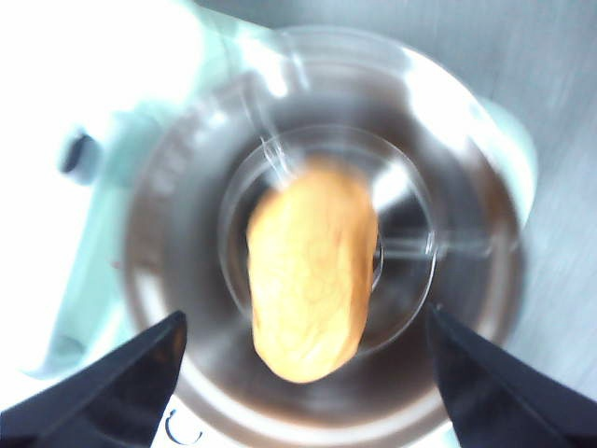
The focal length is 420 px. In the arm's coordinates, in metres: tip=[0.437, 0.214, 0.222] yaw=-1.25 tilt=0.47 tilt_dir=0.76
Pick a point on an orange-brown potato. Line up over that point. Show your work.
Orange-brown potato: pixel (310, 267)
Where the gripper would land: (331, 303)
Gap right in the image ~ -0.008 m
Gap up in the image ~ 0.014 m
Image right, in the arm's axes = (cos(yaw), sin(yaw)) = (cos(-1.25), sin(-1.25)) = (0.315, -0.949)
Image up, in the arm's axes = (-sin(yaw), cos(yaw)) = (0.949, 0.315)
Move = gap right * image right + gap up * image up = -0.008 * (0.315, -0.949) + 0.014 * (0.949, 0.315) = (0.011, 0.012) m
New position = tip + move = (0.437, 0.214) + (0.011, 0.012) = (0.448, 0.226) m
Distance to move = sqrt(0.011**2 + 0.012**2) = 0.016 m
Lined up before the move (within 0.02 m)? 0.016 < 0.02, so yes
